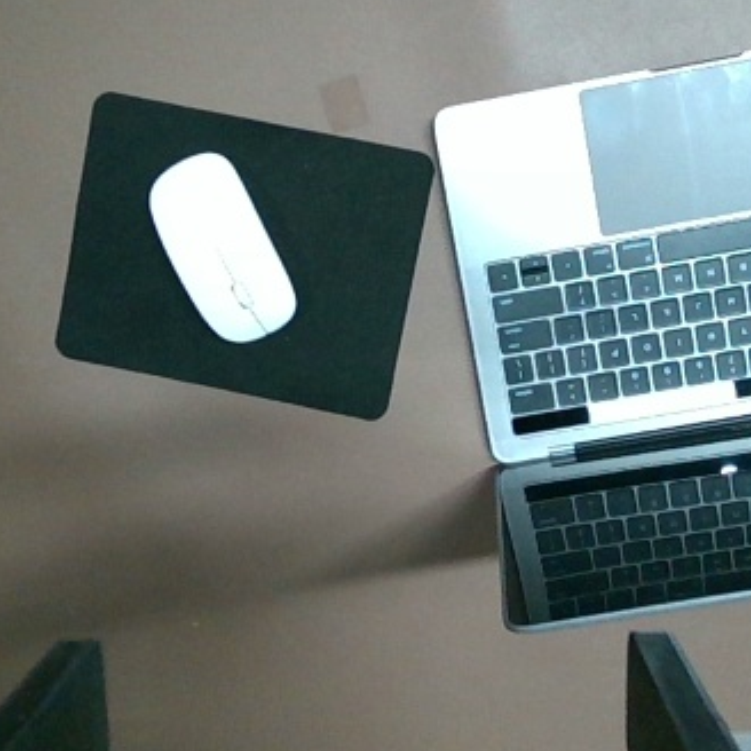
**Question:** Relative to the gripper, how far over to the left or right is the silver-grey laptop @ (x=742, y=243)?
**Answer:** Right: 0.191 m.

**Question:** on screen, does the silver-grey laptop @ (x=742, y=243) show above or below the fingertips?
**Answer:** Above.

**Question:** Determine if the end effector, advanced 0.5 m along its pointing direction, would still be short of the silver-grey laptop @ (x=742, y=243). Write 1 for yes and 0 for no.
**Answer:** 0

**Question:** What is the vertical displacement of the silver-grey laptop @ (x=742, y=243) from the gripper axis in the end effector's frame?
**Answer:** Up: 0.076 m.

